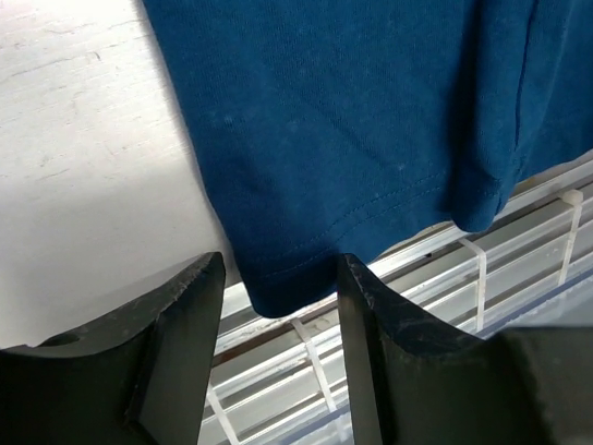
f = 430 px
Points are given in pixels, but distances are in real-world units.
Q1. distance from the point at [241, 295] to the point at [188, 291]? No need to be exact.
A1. 6 centimeters

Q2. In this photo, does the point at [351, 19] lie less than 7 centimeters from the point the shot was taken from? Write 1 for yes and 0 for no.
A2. 0

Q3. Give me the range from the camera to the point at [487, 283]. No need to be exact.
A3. 24 centimeters

